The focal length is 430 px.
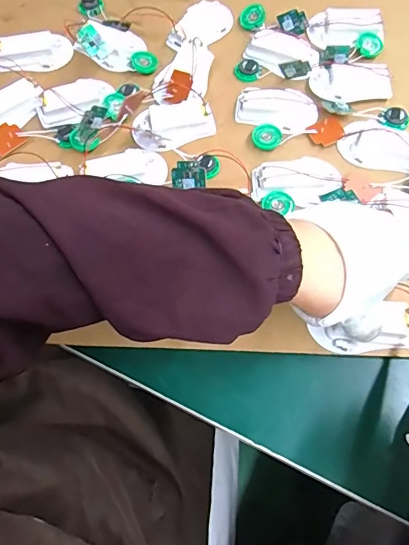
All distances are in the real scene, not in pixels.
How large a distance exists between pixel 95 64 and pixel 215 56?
12.9 centimetres

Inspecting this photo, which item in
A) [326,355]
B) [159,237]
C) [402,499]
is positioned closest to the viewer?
[159,237]

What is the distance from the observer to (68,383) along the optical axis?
0.467m

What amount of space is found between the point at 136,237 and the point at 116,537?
286 millimetres

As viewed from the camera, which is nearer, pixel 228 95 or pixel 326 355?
pixel 326 355

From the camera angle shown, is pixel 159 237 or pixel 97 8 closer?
pixel 159 237

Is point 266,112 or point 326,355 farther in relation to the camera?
point 266,112

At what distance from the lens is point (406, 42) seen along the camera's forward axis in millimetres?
456

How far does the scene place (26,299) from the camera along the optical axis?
0.593ft

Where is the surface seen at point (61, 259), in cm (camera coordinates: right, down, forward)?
(-6.3, -0.6, 19.0)

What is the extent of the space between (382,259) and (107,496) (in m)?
0.312

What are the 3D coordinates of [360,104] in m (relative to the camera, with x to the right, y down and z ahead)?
(0.156, -0.168, 0.430)

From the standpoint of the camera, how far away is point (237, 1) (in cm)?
49.2

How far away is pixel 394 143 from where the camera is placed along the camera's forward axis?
40.0cm

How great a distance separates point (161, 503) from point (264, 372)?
0.206 m

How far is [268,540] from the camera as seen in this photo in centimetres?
85.5

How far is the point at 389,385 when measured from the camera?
32.4 cm

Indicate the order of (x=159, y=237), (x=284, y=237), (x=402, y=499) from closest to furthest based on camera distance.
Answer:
(x=159, y=237) < (x=284, y=237) < (x=402, y=499)

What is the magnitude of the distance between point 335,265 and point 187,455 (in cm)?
32.0

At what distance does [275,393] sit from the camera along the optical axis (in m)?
0.321

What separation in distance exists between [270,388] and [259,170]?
0.630 ft

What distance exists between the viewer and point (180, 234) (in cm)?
21.2

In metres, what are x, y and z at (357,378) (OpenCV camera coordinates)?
(0.116, 0.081, 0.327)
